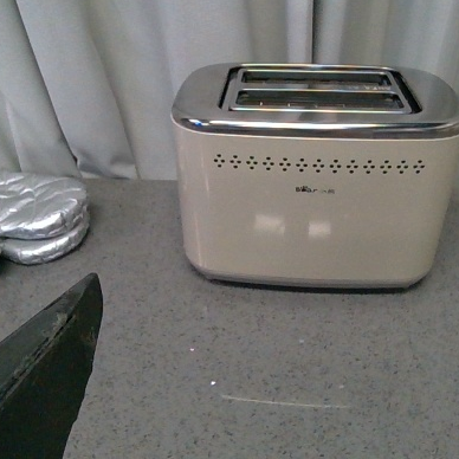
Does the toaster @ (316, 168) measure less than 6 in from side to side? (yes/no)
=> no
